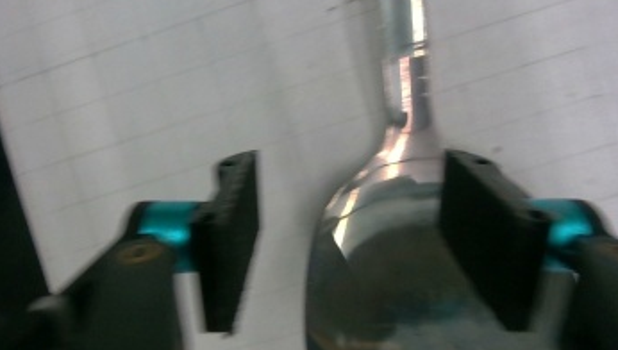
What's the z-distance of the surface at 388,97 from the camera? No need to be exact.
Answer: ~15 cm
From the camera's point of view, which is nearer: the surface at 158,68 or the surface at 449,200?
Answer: the surface at 449,200
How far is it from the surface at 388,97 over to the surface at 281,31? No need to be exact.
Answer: ~5 cm
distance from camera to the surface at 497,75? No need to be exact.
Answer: ~15 cm
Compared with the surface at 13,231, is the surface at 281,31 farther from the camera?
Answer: no
